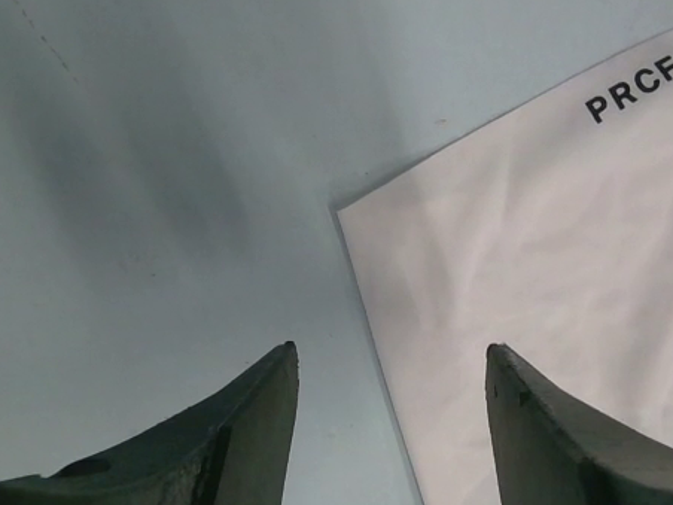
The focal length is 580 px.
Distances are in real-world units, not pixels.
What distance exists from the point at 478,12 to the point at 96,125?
110 millimetres

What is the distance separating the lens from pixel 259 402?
0.110m

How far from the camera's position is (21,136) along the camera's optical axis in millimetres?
160

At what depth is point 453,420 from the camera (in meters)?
0.194

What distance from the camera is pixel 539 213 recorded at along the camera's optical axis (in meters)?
0.181

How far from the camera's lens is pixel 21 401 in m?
0.174

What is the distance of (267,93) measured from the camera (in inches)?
6.47

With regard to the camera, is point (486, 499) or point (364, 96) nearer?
point (364, 96)

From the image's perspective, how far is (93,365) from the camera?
0.572ft

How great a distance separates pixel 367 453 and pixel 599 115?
133 mm

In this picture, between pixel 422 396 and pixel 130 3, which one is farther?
pixel 422 396

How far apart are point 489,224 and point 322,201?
0.053 meters

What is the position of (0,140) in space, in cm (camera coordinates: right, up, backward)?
(-8.6, 2.9, -15.9)

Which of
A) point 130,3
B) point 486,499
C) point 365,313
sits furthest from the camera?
point 486,499

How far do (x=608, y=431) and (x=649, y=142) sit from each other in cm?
13.0

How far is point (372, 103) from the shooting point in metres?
0.168

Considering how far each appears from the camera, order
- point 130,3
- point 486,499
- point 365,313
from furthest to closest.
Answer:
1. point 486,499
2. point 365,313
3. point 130,3

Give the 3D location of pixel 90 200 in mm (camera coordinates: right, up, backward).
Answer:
(-66, 14, -165)

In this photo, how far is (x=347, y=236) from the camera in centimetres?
17.6

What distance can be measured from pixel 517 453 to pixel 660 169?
0.124 m

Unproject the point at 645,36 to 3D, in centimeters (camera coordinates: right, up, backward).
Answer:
(9.6, 6.7, -17.3)

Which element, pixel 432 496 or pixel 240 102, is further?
pixel 432 496

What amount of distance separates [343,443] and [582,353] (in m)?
0.089
